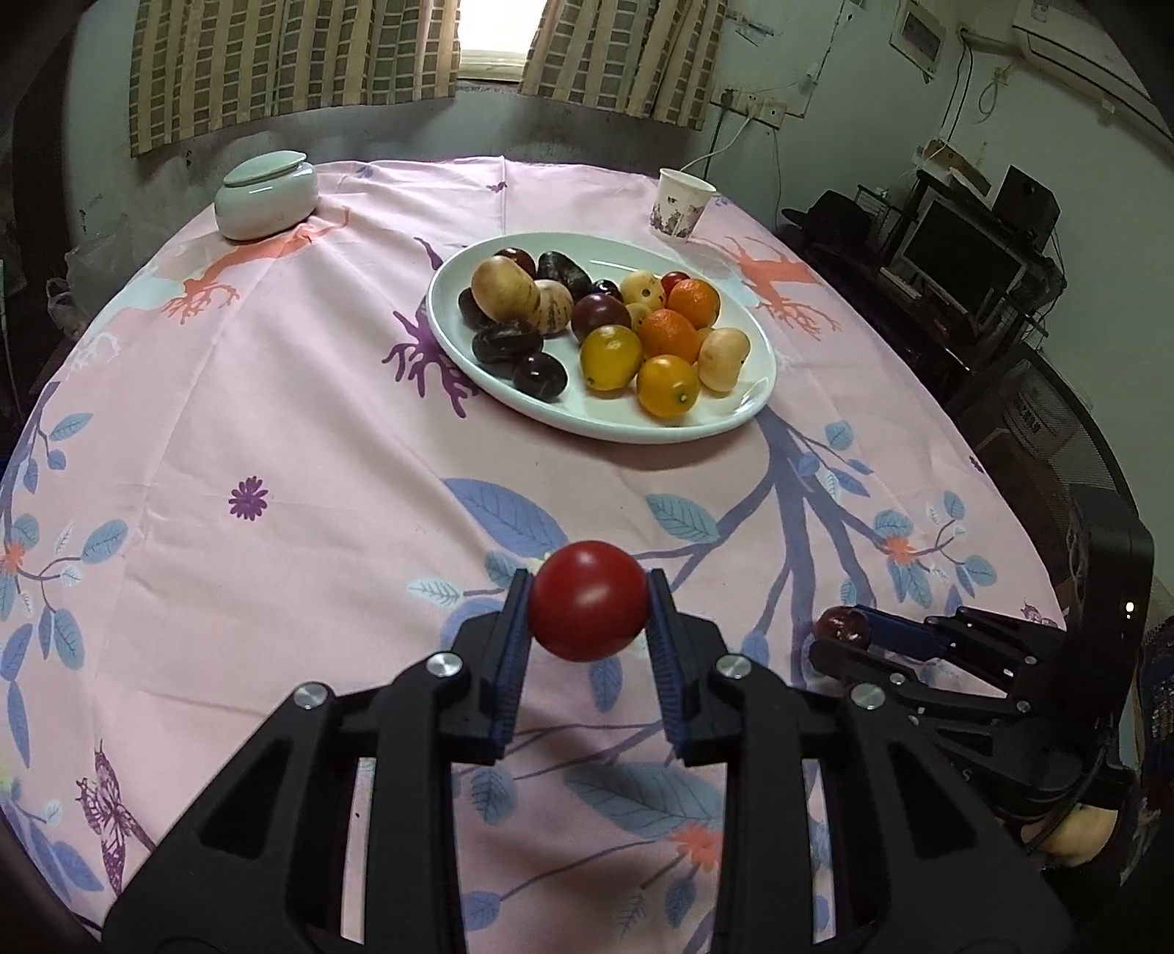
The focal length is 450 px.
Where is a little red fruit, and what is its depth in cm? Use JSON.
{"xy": [588, 594], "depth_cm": 10.1}
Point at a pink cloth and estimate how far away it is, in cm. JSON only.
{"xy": [258, 488], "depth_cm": 19.4}
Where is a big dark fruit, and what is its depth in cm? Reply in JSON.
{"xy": [596, 310], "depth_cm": 28.5}
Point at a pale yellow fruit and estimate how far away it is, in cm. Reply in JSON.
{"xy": [723, 356], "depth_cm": 28.3}
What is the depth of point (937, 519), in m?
0.276
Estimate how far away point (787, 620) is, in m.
0.211
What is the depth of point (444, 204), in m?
0.463
